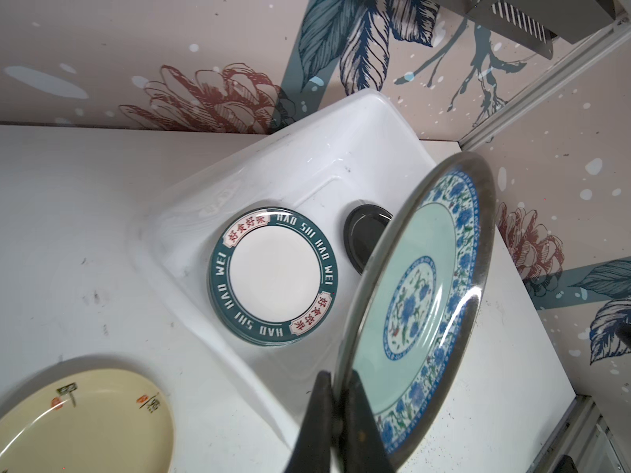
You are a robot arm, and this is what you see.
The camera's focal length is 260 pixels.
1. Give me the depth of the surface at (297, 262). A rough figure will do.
0.41m.
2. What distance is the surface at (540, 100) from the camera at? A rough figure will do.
0.64m.
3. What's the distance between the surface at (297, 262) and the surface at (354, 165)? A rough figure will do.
0.24m.
